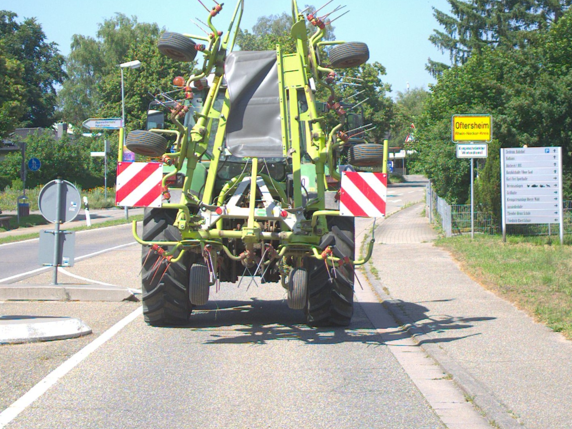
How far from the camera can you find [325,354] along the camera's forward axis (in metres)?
13.2

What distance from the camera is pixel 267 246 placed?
520 inches

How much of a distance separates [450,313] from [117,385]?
271 inches

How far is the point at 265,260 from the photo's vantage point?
14659mm

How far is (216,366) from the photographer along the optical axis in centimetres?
1225

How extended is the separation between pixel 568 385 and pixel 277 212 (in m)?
3.85

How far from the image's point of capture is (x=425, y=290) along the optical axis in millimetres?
20741

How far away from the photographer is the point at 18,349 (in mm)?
13390

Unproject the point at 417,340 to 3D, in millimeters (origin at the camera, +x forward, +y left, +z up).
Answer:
(14474, -1360, -1298)

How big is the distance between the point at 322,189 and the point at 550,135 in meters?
25.9

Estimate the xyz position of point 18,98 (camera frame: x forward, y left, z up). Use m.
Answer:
(58.34, 11.19, 4.83)

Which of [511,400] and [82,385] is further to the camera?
[82,385]

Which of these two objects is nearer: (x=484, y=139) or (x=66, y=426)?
(x=66, y=426)

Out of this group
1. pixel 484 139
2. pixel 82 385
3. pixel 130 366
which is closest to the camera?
pixel 82 385

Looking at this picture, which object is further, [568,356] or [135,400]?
[568,356]

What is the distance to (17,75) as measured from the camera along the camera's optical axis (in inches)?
2310

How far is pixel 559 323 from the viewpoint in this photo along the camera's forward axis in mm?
14836

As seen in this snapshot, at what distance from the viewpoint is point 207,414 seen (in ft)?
31.6

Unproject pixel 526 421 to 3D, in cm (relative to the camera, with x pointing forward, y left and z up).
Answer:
(927, -159, -136)

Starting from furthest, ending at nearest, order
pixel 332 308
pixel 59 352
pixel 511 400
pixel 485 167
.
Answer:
pixel 485 167 > pixel 332 308 > pixel 59 352 > pixel 511 400

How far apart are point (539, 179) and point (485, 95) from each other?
8.45m

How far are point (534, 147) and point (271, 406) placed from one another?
23831 millimetres

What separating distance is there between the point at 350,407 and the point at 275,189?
445 cm
